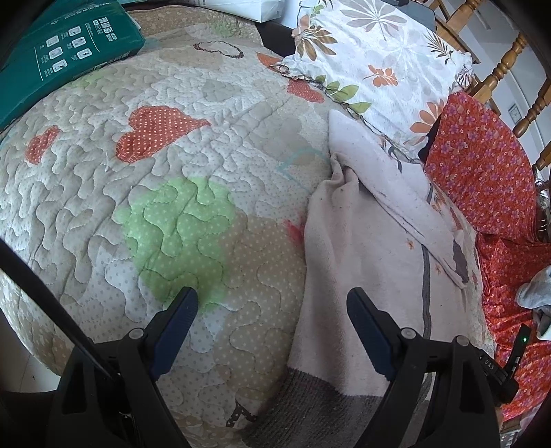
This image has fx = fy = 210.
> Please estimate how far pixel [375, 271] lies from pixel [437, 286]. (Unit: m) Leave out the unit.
0.158
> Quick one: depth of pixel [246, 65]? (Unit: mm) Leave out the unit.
305
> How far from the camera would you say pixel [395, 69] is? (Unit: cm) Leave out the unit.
31.3
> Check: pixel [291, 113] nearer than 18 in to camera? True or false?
True
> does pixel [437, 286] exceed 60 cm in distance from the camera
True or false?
False
